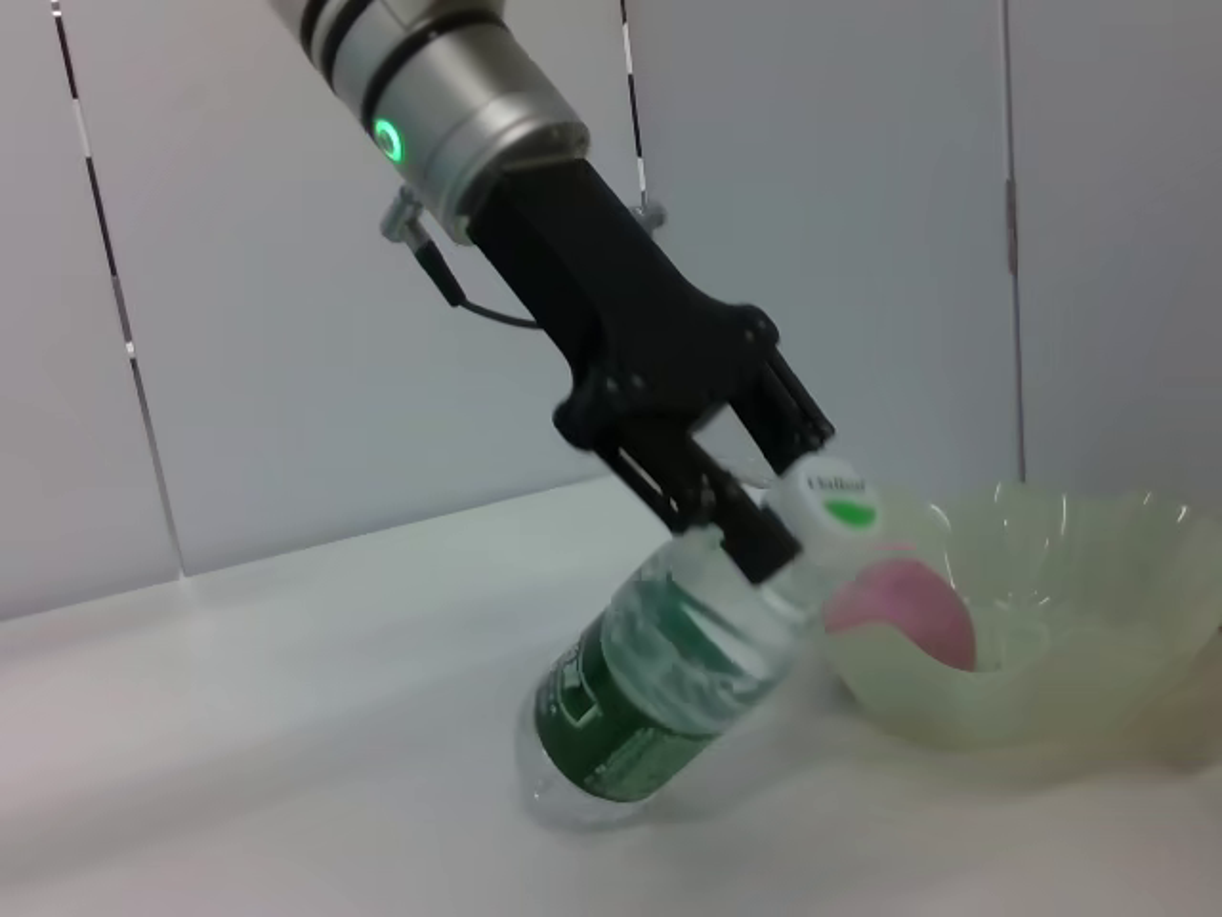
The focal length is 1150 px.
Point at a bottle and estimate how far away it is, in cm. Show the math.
Position in the image: (694, 644)
Edges: (631, 579), (756, 704)
Size in pixels = √((756 - 631)² + (704 - 579)²) = 177 px
Actual size ≈ 5.8 cm
Distance from the camera = focal length · actual size / size in pixels = 1150 · 5.8 / 177 = 37.7 cm
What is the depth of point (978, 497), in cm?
59.6
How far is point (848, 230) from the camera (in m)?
0.719
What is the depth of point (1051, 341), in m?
0.591
